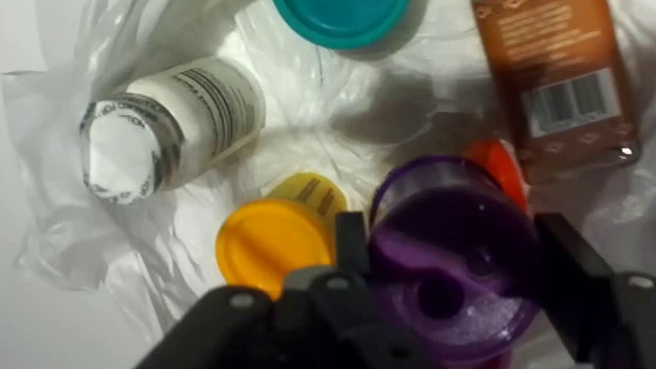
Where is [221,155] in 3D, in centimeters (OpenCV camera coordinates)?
(-4.5, -1.2, 26.6)

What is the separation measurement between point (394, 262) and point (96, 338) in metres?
0.29

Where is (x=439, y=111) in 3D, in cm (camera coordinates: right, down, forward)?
(4.8, -3.2, 27.0)

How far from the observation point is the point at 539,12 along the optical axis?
206mm

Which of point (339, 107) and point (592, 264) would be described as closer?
point (592, 264)

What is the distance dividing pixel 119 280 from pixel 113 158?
0.316 feet

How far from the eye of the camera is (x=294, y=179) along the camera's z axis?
291 mm

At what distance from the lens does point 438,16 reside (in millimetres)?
253

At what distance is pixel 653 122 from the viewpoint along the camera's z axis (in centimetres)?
22.7

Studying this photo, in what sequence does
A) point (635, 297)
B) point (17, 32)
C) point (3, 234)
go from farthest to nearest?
point (3, 234) > point (17, 32) > point (635, 297)

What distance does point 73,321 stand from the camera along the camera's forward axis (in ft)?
1.29

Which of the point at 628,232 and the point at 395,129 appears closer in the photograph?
the point at 628,232

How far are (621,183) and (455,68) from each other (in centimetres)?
7.9

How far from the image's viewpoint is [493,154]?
0.821 ft

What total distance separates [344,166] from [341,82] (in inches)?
1.54

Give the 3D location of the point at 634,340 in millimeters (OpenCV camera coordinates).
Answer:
(48, 24, 99)

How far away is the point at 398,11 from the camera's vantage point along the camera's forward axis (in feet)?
0.69

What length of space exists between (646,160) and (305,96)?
139mm

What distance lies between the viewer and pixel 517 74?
0.710ft

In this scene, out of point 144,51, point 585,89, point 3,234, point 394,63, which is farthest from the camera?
point 3,234

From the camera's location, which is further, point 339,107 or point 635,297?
point 339,107

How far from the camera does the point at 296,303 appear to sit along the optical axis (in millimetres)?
126

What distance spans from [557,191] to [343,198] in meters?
0.09
